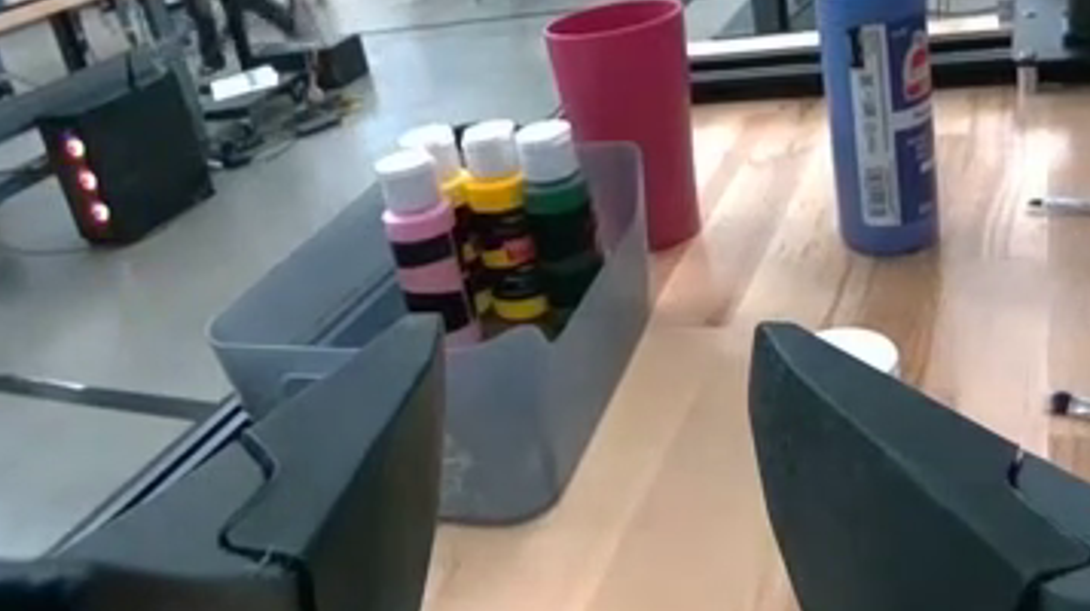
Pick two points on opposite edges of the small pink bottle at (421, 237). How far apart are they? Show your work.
Physical size ≈ 8.0 cm
Edges: (403, 150), (439, 317)
Size in the image = √((439 − 403)² + (317 − 150)²) = 171 px
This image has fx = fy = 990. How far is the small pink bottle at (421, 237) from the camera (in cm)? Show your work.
Depth = focal length × physical size / size in the image = 990 × 8.0 / 171 = 46.3 cm
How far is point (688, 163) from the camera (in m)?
0.558
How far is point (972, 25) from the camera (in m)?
0.788
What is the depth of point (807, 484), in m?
0.091
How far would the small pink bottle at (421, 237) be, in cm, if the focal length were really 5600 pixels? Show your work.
Depth = focal length × physical size / size in the image = 5600 × 8.0 / 171 = 262.0 cm
